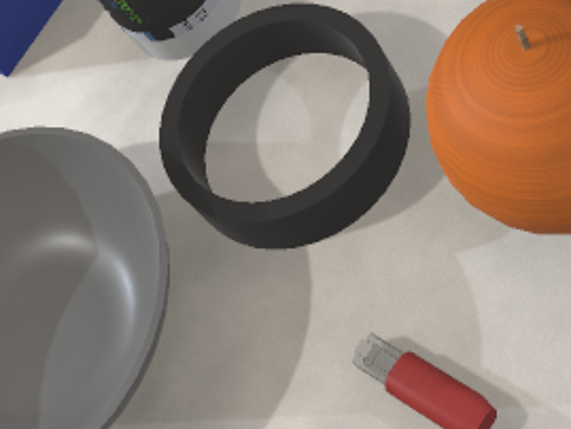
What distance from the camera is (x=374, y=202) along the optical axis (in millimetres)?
451

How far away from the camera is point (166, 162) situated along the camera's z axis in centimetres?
46.5

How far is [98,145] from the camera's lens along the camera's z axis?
461 millimetres

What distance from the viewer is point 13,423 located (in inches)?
18.37

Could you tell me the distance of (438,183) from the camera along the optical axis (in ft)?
1.461

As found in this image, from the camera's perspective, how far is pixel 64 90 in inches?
21.03
